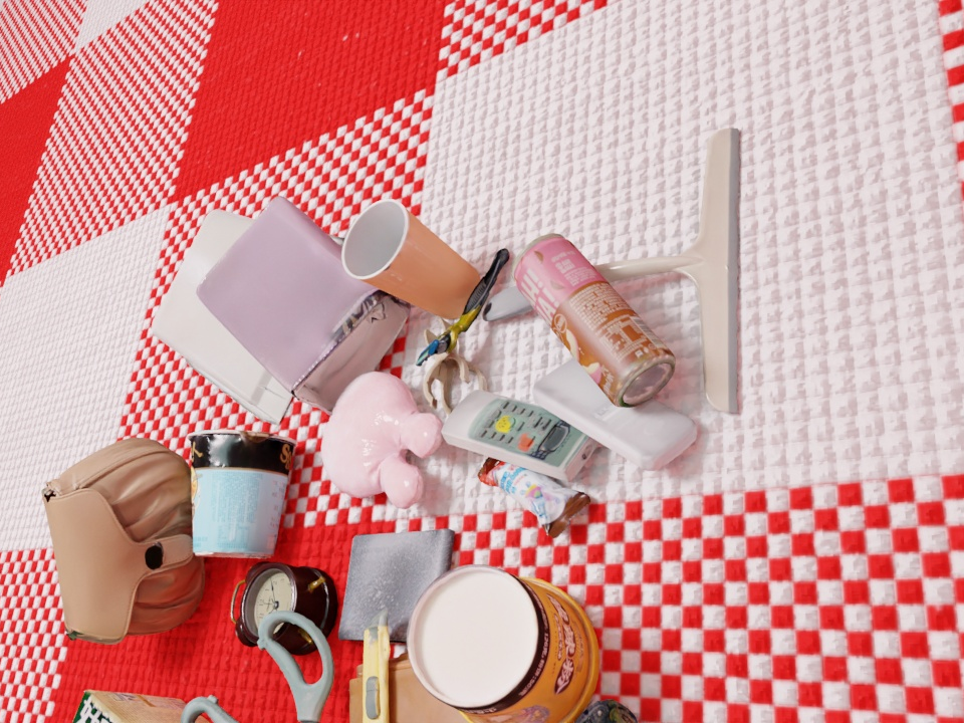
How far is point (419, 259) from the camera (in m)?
0.82
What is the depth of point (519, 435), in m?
0.75
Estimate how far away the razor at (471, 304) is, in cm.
84.2
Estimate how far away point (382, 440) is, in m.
0.82
